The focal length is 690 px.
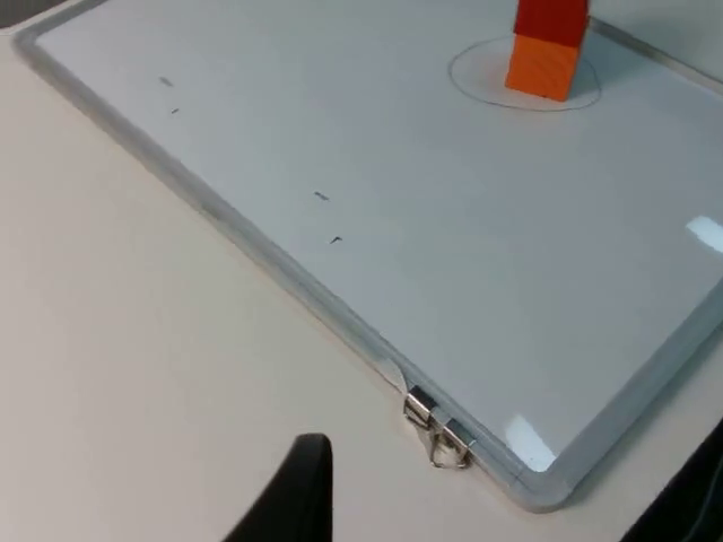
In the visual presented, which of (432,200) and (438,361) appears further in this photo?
(432,200)

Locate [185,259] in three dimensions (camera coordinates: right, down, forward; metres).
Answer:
(-0.127, -0.017, 0.489)

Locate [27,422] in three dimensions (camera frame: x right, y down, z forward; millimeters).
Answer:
(-202, 84, 419)

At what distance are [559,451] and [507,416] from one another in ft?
0.113

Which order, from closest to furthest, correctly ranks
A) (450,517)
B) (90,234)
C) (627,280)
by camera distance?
(450,517), (627,280), (90,234)

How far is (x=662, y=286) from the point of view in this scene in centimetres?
46.4

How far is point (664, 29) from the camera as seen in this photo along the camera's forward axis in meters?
0.630

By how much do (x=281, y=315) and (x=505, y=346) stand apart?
0.147 meters

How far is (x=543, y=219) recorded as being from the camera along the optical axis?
498mm

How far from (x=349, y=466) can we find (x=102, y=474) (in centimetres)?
14.1

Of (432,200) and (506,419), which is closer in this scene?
(506,419)

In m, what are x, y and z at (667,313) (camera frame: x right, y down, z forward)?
(0.195, 0.019, 0.451)

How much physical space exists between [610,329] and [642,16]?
0.352 m

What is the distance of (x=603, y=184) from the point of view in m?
0.517

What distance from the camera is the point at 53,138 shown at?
565 mm

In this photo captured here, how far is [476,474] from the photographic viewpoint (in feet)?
1.293

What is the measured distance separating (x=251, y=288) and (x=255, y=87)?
20.5 cm

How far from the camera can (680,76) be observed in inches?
23.22

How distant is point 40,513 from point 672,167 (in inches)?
19.07

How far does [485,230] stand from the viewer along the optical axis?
493 millimetres

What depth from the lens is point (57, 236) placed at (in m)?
0.504

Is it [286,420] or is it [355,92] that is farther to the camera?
[355,92]

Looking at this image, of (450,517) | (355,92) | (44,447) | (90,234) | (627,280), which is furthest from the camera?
(355,92)
